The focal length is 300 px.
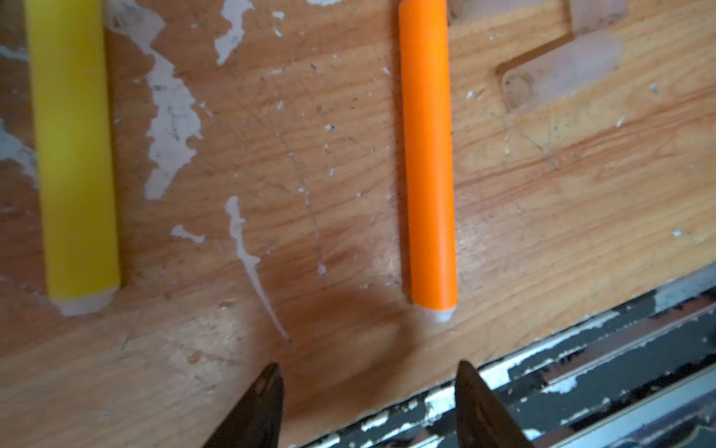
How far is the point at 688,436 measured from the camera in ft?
0.476

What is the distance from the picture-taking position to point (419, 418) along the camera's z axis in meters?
0.127

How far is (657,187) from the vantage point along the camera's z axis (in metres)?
0.123

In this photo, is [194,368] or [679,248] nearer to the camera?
[194,368]

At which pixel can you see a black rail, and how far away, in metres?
(623, 391), 0.141 metres

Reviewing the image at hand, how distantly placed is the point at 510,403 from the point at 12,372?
180mm

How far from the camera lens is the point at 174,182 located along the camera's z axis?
9.7cm

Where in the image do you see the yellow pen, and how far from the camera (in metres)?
[72, 134], 0.081 metres

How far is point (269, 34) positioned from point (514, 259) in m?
0.117

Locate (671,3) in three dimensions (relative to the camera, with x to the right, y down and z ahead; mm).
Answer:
(125, -82, 113)

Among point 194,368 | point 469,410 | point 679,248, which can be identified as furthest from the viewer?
point 679,248

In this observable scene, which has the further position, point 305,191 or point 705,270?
point 705,270

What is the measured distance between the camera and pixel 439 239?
9.9 centimetres

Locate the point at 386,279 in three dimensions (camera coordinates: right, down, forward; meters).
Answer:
(0.010, 0.019, 0.112)

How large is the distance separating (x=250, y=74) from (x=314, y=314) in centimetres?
7.9

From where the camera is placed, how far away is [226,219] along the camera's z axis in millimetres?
101

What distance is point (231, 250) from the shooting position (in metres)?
0.103

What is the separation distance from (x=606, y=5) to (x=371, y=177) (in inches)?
3.78

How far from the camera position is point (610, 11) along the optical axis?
0.097m
